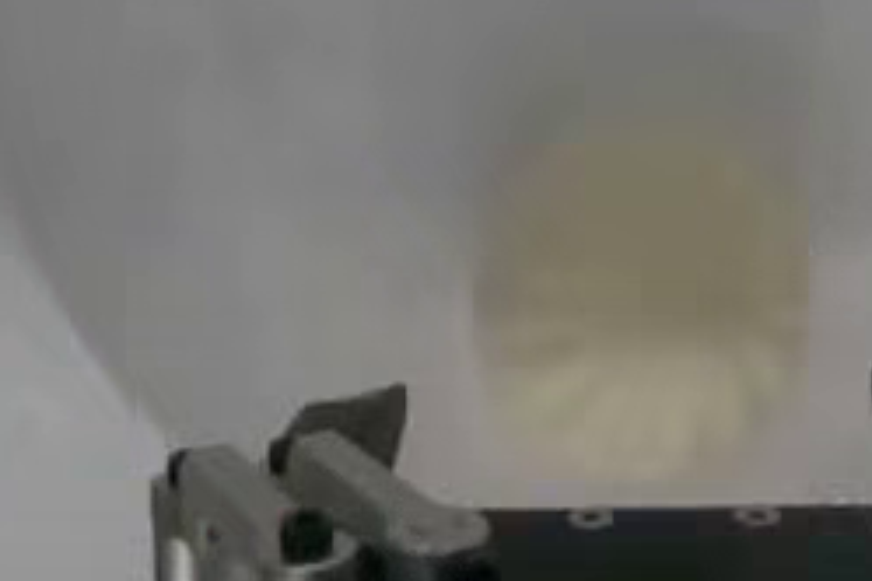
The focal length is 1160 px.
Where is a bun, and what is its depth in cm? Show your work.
Location: (642, 285)
Opposite edges: (642, 113), (642, 477)
Apparent span = 477 - 113 = 364 px
Physical span: about 8.9 cm
Distance from the camera = focal length * physical span / apparent span = 1160 * 8.9 / 364 = 28.4 cm
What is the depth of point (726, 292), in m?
0.284
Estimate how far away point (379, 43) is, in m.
0.259
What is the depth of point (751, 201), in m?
0.284
